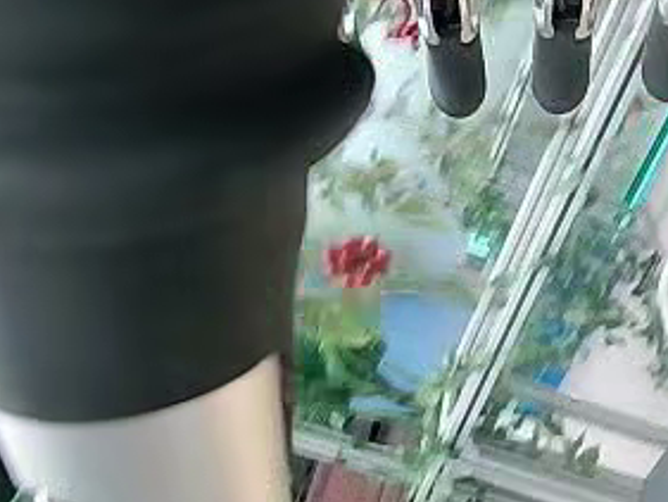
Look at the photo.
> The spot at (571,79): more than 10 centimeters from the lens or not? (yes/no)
yes
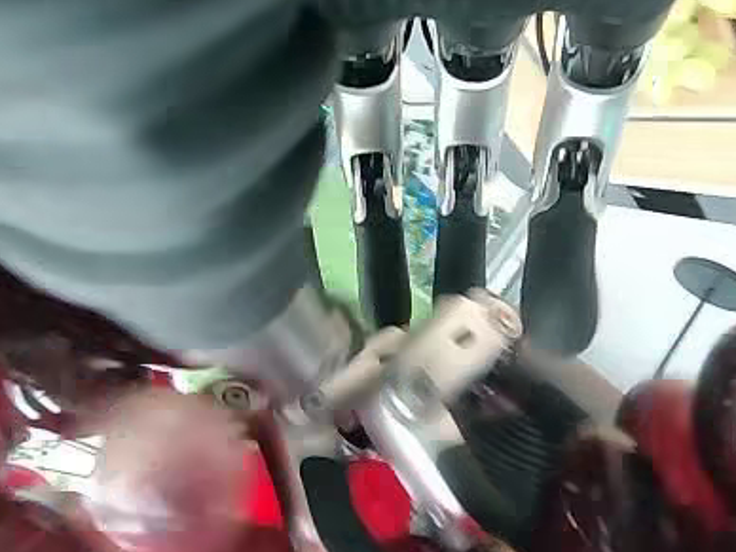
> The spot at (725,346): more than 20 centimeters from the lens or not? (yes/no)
no
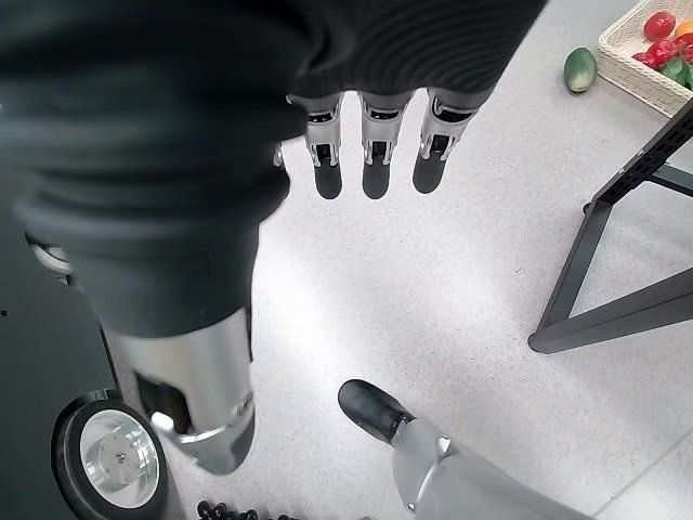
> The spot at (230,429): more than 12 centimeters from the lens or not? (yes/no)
no
